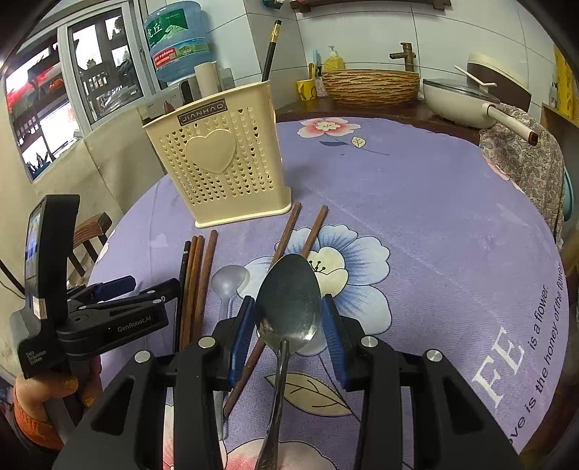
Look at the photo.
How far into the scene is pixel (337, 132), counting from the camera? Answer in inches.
17.9
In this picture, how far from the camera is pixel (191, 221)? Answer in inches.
11.7
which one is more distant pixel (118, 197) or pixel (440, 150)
pixel (118, 197)
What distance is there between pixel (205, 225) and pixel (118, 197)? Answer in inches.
34.0
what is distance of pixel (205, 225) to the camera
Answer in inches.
11.0
